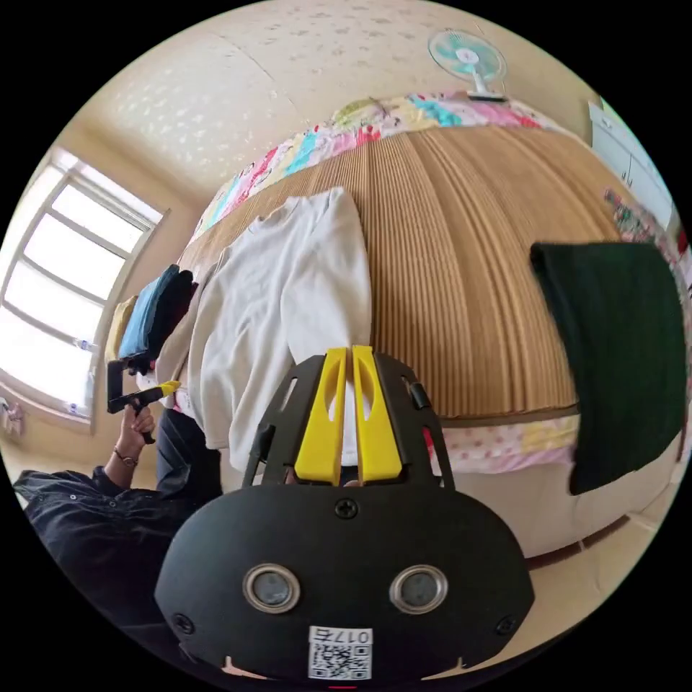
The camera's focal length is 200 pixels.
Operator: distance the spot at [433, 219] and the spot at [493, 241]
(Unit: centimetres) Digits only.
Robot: 11.1
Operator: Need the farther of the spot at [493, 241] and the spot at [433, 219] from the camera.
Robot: spot at [433, 219]
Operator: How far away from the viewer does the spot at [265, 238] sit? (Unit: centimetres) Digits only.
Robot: 47.4
